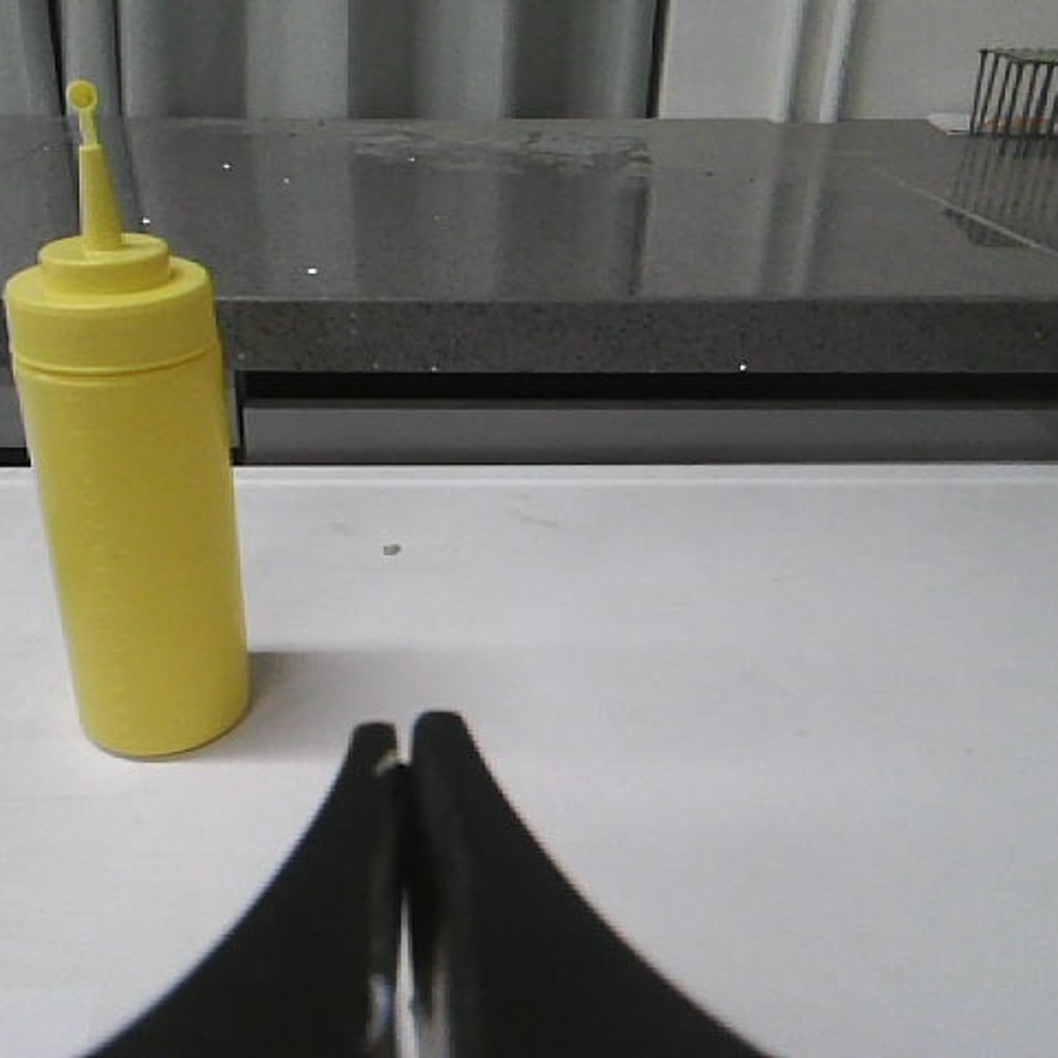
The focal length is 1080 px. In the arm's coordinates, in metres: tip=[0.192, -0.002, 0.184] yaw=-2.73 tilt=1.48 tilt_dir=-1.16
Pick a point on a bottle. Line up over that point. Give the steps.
Bottle: at (113, 329)
Spot straight below the gripper: below the image
Gap right in the image ≈ -0.087 m
Gap up in the image ≈ 0.209 m
Image right, in the arm's axes = (cos(yaw), sin(yaw)) = (cos(-2.73), sin(-2.73)) = (-0.916, -0.400)
Image up, in the arm's axes = (-sin(yaw), cos(yaw)) = (0.400, -0.916)
Move = gap right × image right + gap up × image up = -0.087 × (-0.916, -0.400) + 0.209 × (0.400, -0.916) = (0.163, -0.157) m
Target = tip + move = (0.192, -0.002) + (0.163, -0.157) = (0.355, -0.159) m
Length of the move = √(0.163² + (-0.157)²) = 0.226 m
Lined up before the move (within 0.02 m)? 0.226 ≥ 0.02, so no
